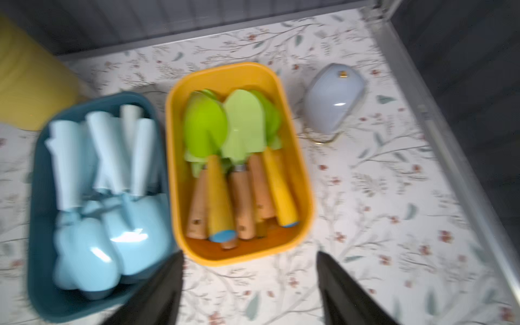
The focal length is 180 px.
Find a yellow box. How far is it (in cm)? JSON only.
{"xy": [248, 76], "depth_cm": 28.5}
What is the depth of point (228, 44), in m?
0.371
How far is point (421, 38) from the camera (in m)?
0.366
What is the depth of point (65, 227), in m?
0.214
